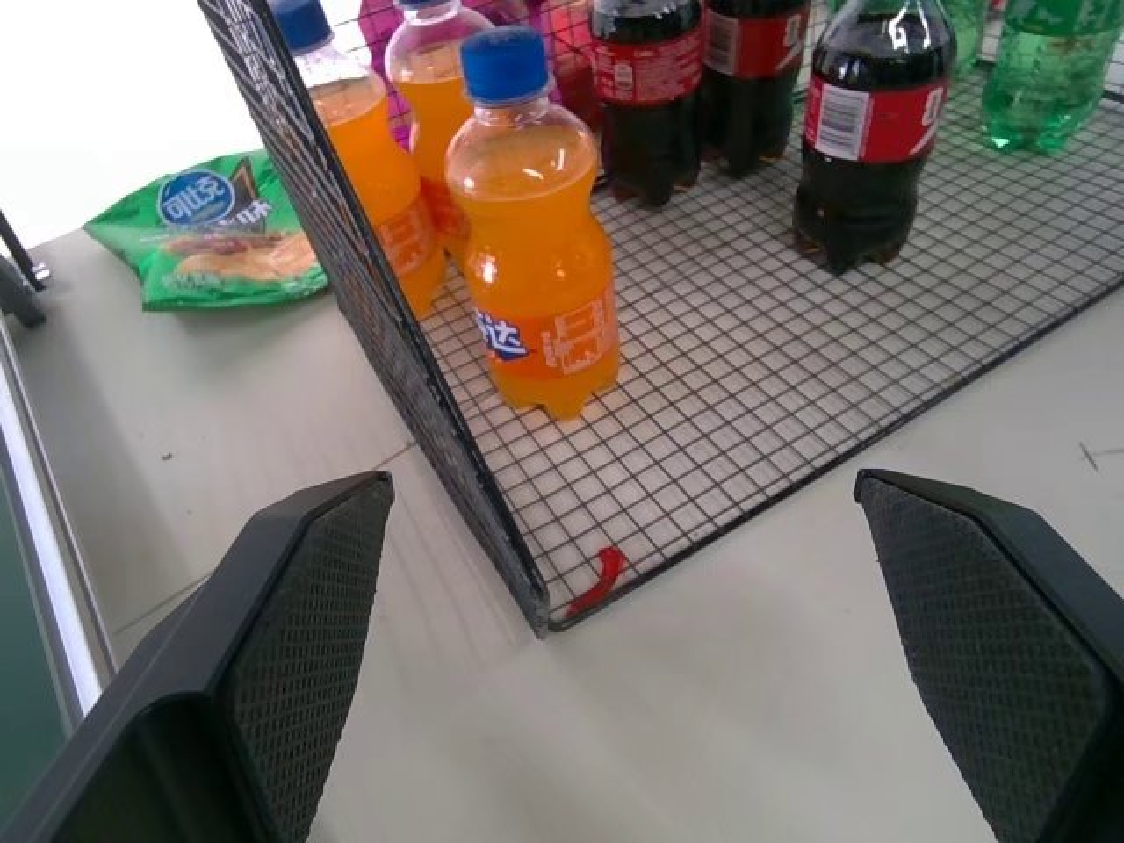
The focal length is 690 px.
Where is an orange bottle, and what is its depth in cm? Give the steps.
Location: (533, 237)
Edges: (468, 232), (592, 215)
Size in pixels = √((592 − 468)² + (232 − 215)²) = 125 px
True size ≈ 4.7 cm
Distance from the camera = focal length × true size / size in pixels = 690 × 4.7 / 125 = 25.9 cm
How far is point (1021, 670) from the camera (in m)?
0.068
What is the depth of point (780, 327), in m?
0.344
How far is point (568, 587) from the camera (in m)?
0.262
